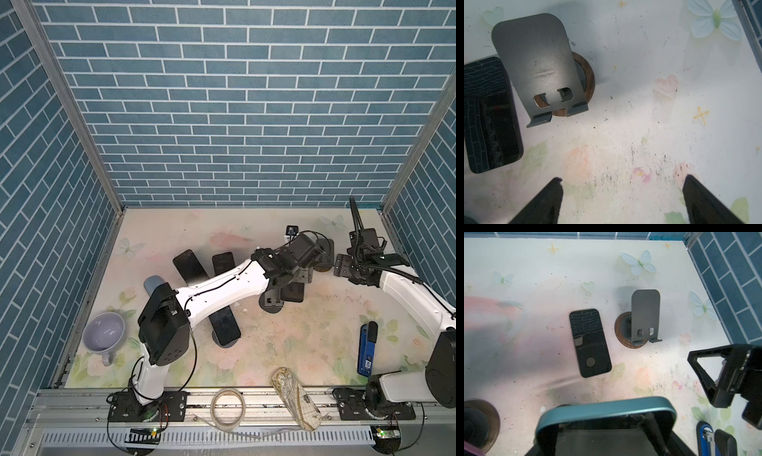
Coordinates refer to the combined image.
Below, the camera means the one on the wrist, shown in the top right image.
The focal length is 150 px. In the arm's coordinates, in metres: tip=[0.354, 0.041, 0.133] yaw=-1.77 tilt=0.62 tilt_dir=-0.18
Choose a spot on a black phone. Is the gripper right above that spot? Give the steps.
Black phone: pixel (486, 115)
Where the gripper would land: (620, 151)
Offset right in the image: about -0.193 m
Offset up in the image: about 0.050 m
Image right, in the arm's axes = (cos(yaw), sin(yaw)) = (cos(-1.77), sin(-1.77)) = (-0.198, -0.980)
Image up, in the arm's axes = (-sin(yaw), cos(yaw)) = (0.980, -0.198)
Move = offset right * image right + offset up * image up = -0.193 * (-0.198, -0.980) + 0.050 * (0.980, -0.198) = (0.087, 0.179) m
New position = tip + move = (0.354, 0.041) + (0.087, 0.179) = (0.441, 0.220) m
Distance to move = sqrt(0.087^2 + 0.179^2) = 0.199 m
Lined up (within 0.02 m)? 0.199 >= 0.02, so no
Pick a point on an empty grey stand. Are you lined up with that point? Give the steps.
Empty grey stand: pixel (535, 66)
Where the gripper would land: (620, 151)
Offset right in the image: about -0.088 m
Offset up in the image: about 0.093 m
Image right, in the arm's axes = (cos(yaw), sin(yaw)) = (cos(-1.77), sin(-1.77)) = (-0.198, -0.980)
Image up, in the arm's axes = (-sin(yaw), cos(yaw)) = (0.980, -0.198)
Move = offset right * image right + offset up * image up = -0.088 * (-0.198, -0.980) + 0.093 * (0.980, -0.198) = (0.109, 0.068) m
New position = tip + move = (0.354, 0.041) + (0.109, 0.068) = (0.463, 0.109) m
Distance to move = sqrt(0.109^2 + 0.068^2) = 0.128 m
Lined up (within 0.02 m)? 0.128 >= 0.02, so no
